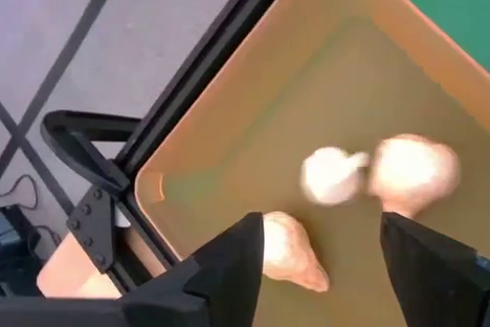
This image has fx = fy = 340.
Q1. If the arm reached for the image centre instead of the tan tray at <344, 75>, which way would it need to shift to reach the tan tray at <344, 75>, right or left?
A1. right

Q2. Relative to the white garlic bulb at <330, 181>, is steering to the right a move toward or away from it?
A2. toward

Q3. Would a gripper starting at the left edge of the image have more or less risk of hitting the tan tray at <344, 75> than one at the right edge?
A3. less

